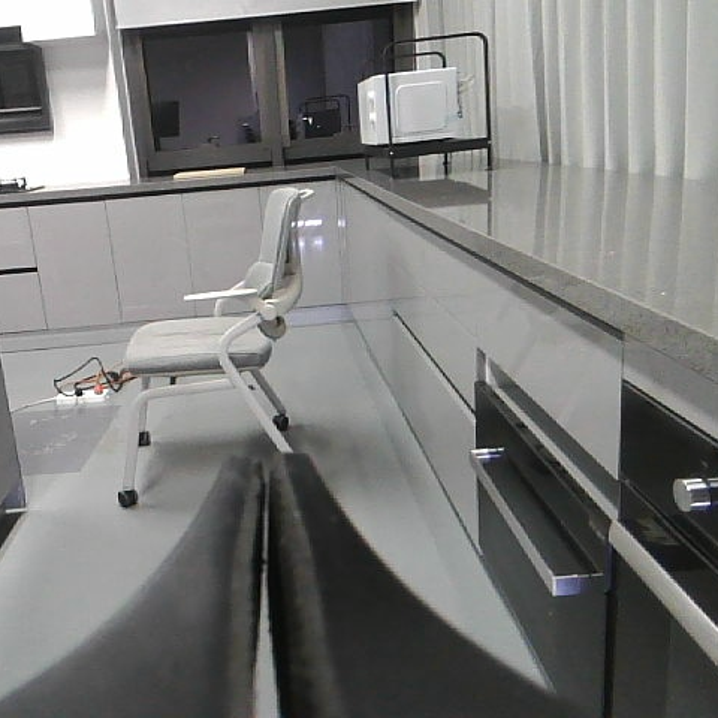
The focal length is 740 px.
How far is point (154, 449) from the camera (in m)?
2.566
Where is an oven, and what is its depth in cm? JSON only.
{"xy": [685, 537], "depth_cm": 72.8}
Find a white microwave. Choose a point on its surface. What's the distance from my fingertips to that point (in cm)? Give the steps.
Where the fingertips would meet: at (265, 508), depth ≈ 12.0 cm
White microwave: at (425, 108), depth ≈ 267.2 cm
Ahead = object depth - fingertip depth = 267.2 - 12.0 = 255.2 cm
Right of the fingertips ≈ 58.2 cm
Down from the fingertips ≈ -80.4 cm
Straight-line distance = √(ahead² + right² + down²) = √(255.2² + 58.2² + (-80.4)²) = 273.8 cm
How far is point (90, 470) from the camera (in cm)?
243.8
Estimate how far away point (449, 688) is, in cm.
6.1
